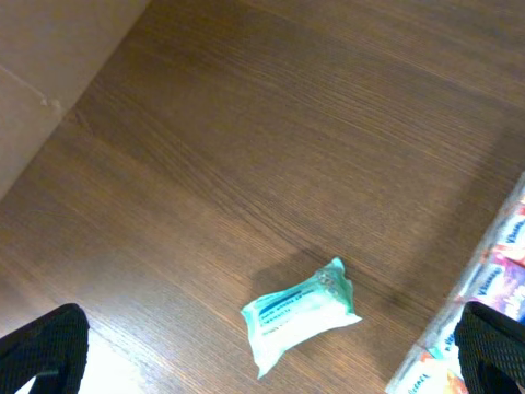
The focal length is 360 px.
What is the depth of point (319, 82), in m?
0.458
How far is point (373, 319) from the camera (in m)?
0.367
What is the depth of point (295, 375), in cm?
36.4
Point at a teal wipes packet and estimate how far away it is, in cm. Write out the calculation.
Pixel: (293, 313)
Endpoints: (249, 343), (351, 290)
Size in pixels = √((351 − 249)² + (343 − 290)²) = 115 px
Real size ≈ 11.3 cm
Distance from the camera = focal length × real size ÷ size in pixels = 360 × 11.3 ÷ 115 = 35.4 cm
